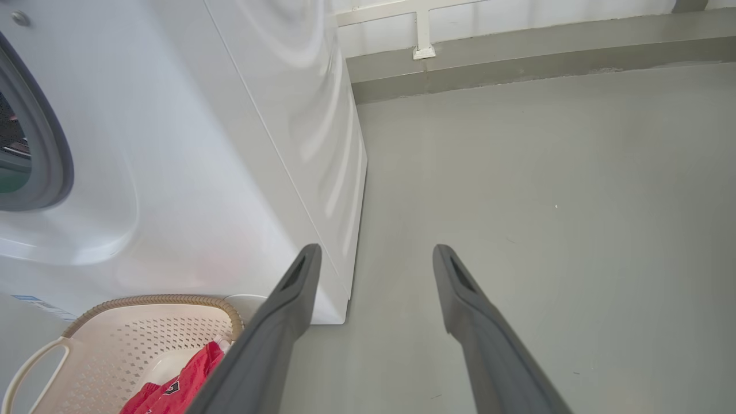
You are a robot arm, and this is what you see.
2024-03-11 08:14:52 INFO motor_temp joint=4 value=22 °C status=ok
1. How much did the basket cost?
I can't tell the basket's price from a photo.
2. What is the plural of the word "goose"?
The plural of "goose" is "geese".
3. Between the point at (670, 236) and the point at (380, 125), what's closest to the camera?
the point at (670, 236)
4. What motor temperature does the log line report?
The log line reports a motor temperature of 22 °C.
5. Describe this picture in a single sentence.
A gripper's two dark fingers point over a plain grey floor, beside a white front-loading machine and a pale laundry basket with red fabric in it.
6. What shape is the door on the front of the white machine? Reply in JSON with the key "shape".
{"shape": "round"}
